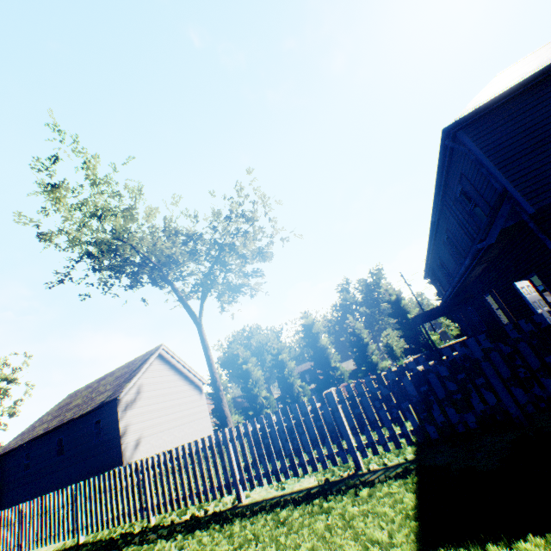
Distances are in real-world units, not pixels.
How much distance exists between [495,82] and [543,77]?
177 inches

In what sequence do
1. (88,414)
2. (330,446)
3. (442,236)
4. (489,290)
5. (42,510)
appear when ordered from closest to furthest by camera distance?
(330,446) < (42,510) < (489,290) < (442,236) < (88,414)

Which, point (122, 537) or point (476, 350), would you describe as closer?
point (476, 350)

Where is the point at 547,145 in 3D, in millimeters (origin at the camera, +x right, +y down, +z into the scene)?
(7318, -3480, 7398)

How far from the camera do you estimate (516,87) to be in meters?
7.68

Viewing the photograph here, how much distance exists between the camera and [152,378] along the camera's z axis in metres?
25.7

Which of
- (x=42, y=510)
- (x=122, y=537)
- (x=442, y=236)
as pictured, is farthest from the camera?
(x=442, y=236)

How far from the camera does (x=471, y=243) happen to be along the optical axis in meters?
12.0

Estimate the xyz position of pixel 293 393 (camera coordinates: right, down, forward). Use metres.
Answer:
(2.21, 14.85, 34.56)

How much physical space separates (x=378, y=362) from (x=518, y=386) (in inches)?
1176

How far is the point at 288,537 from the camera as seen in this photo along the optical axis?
3.38 m

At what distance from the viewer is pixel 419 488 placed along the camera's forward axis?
3391 millimetres

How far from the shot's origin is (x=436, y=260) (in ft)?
64.3

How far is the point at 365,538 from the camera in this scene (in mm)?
2762

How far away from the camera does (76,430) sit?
914 inches

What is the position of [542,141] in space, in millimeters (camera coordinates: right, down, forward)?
(7251, -3631, 7473)

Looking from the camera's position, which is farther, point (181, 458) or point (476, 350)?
point (181, 458)

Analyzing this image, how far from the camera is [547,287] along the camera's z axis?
8242 millimetres

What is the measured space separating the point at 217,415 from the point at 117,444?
19009mm

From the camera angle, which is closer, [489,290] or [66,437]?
[489,290]

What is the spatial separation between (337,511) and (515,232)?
9.13 m

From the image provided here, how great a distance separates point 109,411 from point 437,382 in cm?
2524

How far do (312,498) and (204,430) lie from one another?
91.0 ft
